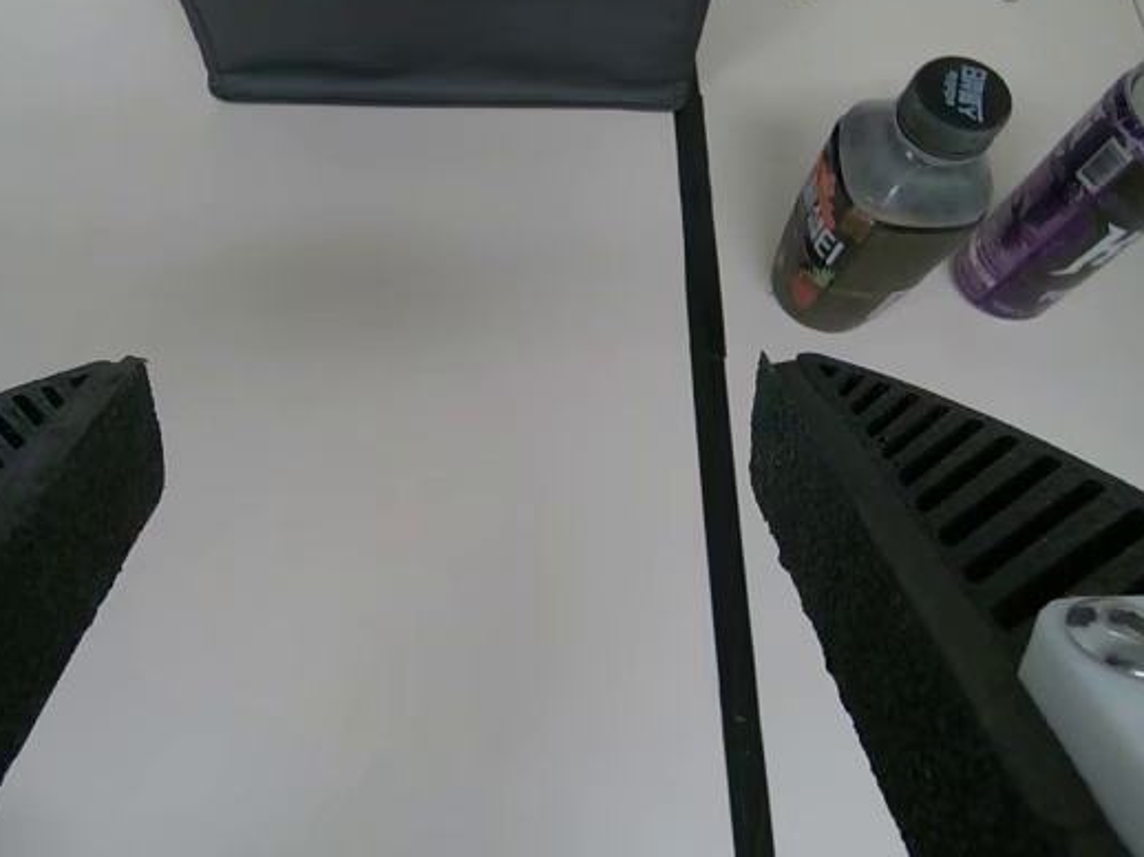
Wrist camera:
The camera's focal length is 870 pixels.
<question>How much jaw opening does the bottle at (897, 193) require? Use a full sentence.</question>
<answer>From the image, the width of the bottle at (897, 193) is estimated at 2.9 in.</answer>
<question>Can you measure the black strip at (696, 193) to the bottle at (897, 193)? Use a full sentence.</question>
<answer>The direct distance between the black strip at (696, 193) and the bottle at (897, 193) works out to 6.4 in.</answer>
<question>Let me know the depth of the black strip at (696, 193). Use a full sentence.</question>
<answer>From the lens, the black strip at (696, 193) is about 20.5 in away.</answer>
